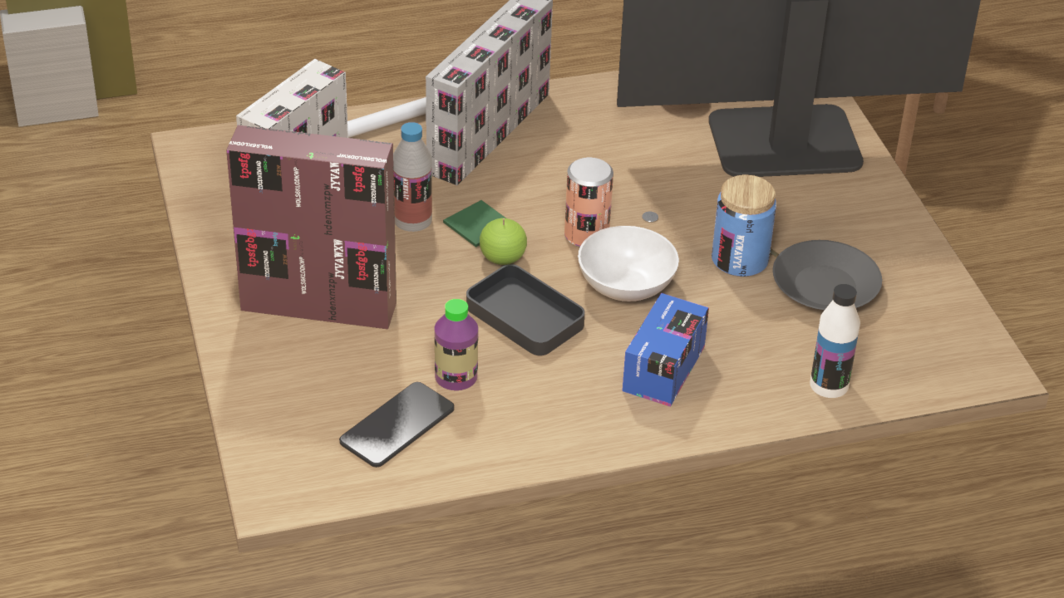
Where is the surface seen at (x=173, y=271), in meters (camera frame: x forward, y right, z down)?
(4.257, -0.755, -0.059)

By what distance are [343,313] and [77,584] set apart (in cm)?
109.4

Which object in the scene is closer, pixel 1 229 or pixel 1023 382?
pixel 1023 382

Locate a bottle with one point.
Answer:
(412,180)

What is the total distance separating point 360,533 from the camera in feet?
12.187

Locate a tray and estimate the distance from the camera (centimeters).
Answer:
[525, 310], 283.7 centimeters

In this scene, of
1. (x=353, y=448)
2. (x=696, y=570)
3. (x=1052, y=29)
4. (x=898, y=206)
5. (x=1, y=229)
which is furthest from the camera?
(x=1052, y=29)

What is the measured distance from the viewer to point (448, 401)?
8.814 feet

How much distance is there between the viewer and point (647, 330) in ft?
8.873

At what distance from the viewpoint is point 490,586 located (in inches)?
142.79

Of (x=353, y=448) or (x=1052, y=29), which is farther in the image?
(x=1052, y=29)

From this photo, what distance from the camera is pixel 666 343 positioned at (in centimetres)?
268.7

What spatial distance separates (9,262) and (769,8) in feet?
6.455

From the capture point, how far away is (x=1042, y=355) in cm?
413.3

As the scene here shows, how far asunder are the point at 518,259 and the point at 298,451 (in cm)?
47.3

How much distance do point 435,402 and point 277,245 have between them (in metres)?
0.305

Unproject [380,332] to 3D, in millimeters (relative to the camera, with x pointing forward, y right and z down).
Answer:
(2798, -210, 47)

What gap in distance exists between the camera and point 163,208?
14.477 ft

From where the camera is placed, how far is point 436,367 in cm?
270.7
